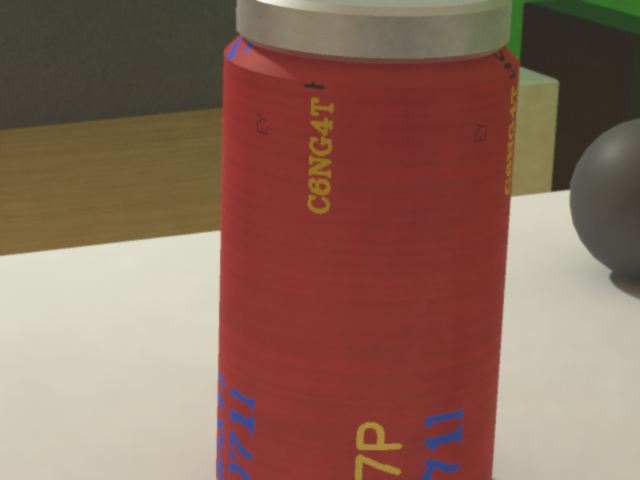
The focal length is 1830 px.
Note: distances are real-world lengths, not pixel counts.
### Please determine how far apart the spot at pixel x=85, y=66 and the spot at pixel x=617, y=132 are. Roughly is fine. Tell me briefly.
I'd say 357 cm.

### If you measured straight from the spot at pixel x=386, y=225 to the spot at pixel x=525, y=95 with a ruler, what would you get? Roughly is fine. Tell me briefly.
~215 cm

### which is nearer, the spot at pixel x=525, y=95 or the spot at pixel x=386, y=225
Tell me briefly.
I'd say the spot at pixel x=386, y=225.

### Depth to the spot at pixel x=217, y=147, please. Roughly is fine. Tell me briefly.
I'd say 407 cm.

### What's the depth of the spot at pixel x=85, y=66 in this frame? Roughly is fine. Tell me briefly.
Its depth is about 422 cm.

